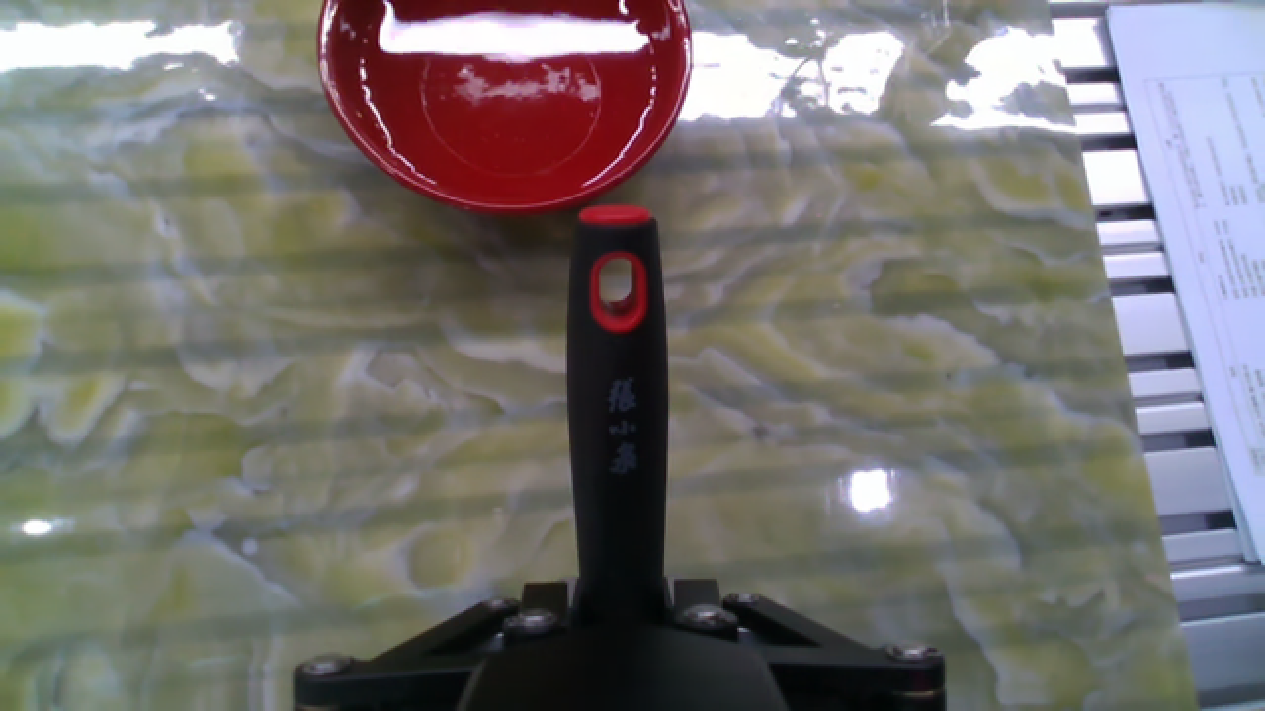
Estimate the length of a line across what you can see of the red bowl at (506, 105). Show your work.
Actual span ≈ 14.8 cm
Edges: (333, 106), (678, 106)
Span in the image = 678 − 333 = 345 px
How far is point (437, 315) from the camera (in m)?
0.416
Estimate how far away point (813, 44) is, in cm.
47.1
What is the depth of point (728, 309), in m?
0.432
